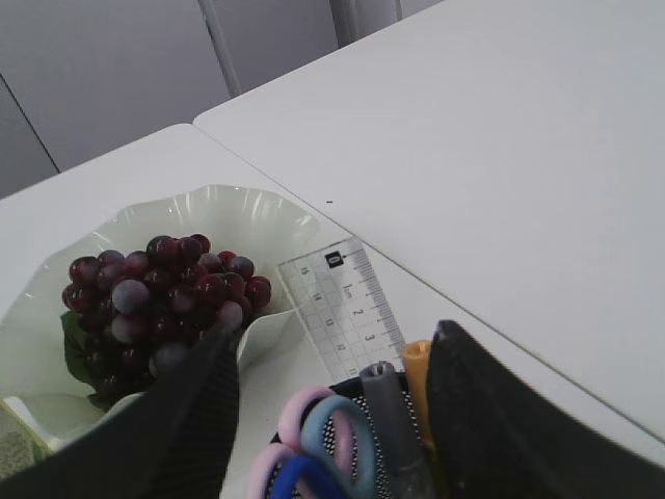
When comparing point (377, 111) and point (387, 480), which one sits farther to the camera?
point (377, 111)

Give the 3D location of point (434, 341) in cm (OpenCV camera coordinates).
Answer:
(2.1, 2.4, 11.0)

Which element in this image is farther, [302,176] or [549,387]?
[302,176]

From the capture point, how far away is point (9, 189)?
1.151 m

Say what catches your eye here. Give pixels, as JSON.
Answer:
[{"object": "clear ruler", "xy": [343, 306]}]

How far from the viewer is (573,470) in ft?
0.210

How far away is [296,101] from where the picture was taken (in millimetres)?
703

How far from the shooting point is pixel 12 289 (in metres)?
0.481

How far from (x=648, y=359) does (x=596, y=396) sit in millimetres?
38

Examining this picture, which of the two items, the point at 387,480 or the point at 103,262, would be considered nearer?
the point at 387,480

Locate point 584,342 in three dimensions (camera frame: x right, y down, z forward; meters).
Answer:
(0.141, 0.064, 0.291)

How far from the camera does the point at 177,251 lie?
1.033 feet

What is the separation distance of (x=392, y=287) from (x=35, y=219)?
451 mm

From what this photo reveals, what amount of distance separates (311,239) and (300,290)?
186 mm

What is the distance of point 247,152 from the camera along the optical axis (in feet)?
1.988

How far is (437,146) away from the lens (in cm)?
51.0

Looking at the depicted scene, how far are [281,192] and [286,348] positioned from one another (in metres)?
0.207

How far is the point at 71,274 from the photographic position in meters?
0.324
